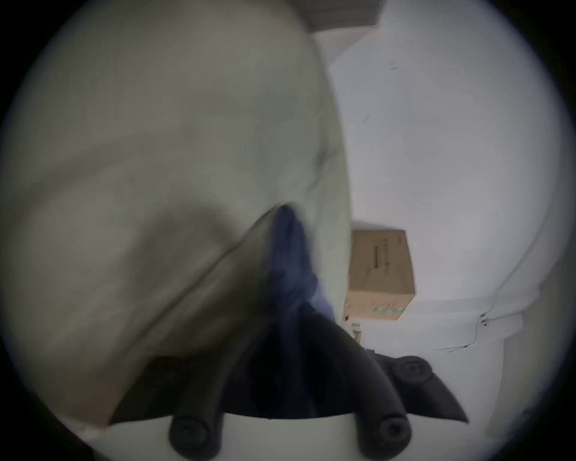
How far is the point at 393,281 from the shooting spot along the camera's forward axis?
100.7 cm

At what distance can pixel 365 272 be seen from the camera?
44.27 inches

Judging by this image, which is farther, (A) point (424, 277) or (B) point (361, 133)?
(A) point (424, 277)

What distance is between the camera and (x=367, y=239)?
4.429 feet

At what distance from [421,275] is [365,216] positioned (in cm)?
109.7

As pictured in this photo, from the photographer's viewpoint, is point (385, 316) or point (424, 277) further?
point (424, 277)

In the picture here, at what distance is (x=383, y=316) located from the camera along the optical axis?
1130 millimetres

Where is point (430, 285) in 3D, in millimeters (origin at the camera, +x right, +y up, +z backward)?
(1754, -669, -1554)

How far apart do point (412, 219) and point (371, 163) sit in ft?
1.947

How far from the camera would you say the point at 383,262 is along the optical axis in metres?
1.139

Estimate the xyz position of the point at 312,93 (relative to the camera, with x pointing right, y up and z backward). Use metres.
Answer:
(0.047, 0.269, -0.261)

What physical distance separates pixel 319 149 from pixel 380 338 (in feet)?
10.851

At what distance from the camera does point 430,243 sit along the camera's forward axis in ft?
3.979

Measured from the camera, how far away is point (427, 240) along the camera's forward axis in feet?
3.946

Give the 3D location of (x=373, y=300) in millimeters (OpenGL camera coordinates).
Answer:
(586, -479, -1027)

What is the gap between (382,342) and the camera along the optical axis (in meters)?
2.381

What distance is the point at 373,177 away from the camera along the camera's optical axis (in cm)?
104.3

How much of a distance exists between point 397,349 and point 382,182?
3.291m

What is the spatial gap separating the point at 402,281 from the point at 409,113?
1.085 meters

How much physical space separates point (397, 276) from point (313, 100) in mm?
1191

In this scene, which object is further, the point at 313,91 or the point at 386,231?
the point at 386,231

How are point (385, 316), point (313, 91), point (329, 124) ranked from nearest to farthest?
point (313, 91)
point (329, 124)
point (385, 316)

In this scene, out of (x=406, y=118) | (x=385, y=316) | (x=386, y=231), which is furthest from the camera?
(x=386, y=231)
